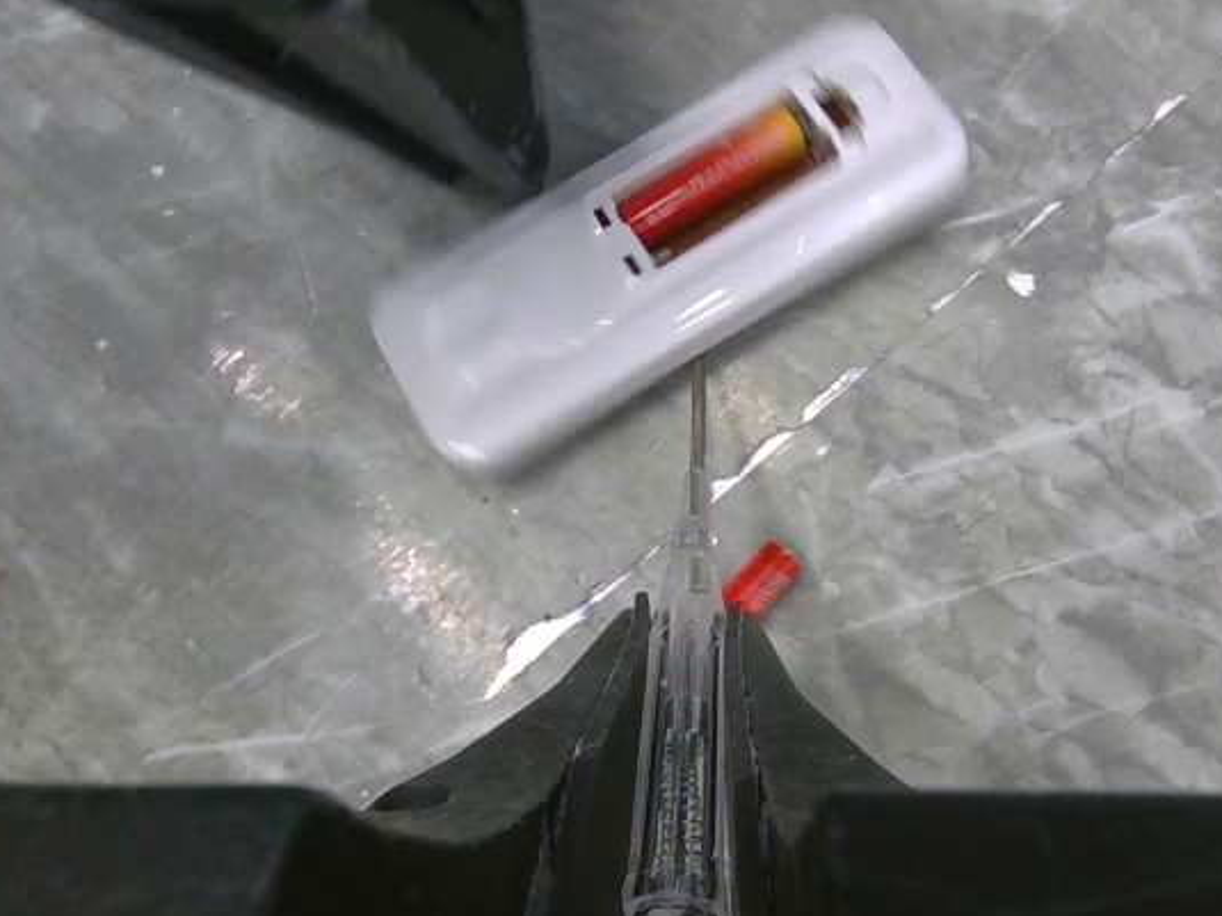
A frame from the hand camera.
the battery at (773, 145) estimated length: 4.3 centimeters
distance camera to the battery at (773, 145): 19.2 centimeters
real distance the screwdriver at (670, 894) to the battery at (773, 145): 15.5 centimeters
the screwdriver z distance from camera: 9.8 centimeters
width of the battery at (773, 145): 1.2 centimeters
